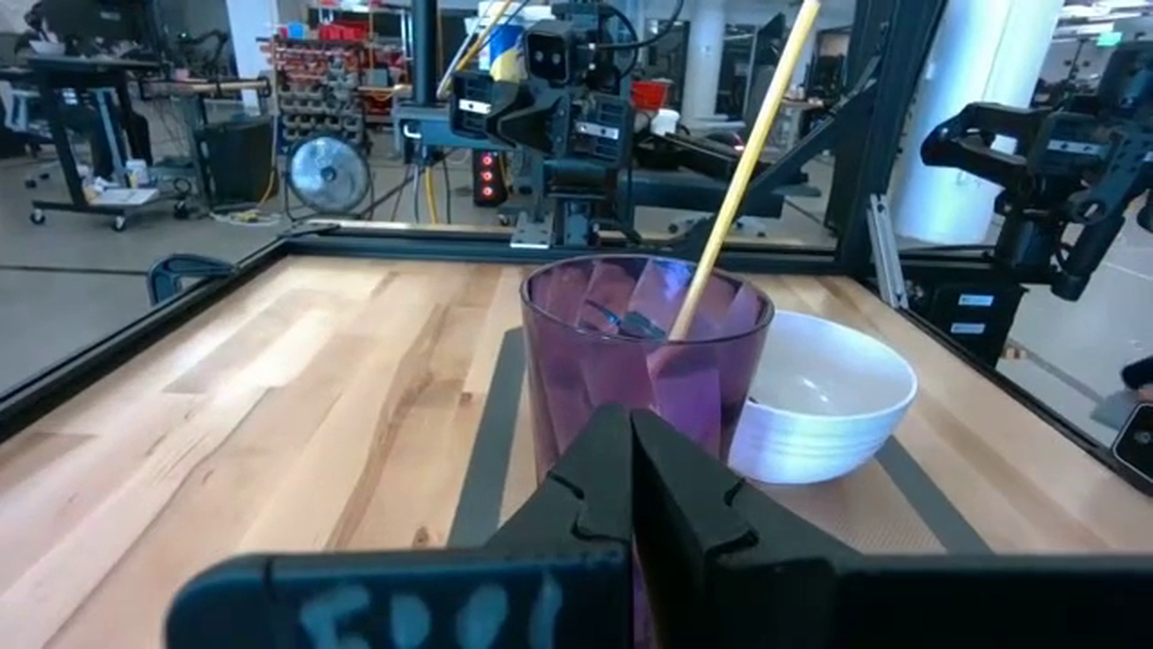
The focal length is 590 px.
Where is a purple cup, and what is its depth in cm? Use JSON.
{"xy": [599, 300], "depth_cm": 27.0}
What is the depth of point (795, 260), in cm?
84.7
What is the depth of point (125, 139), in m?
3.702
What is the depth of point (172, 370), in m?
0.511
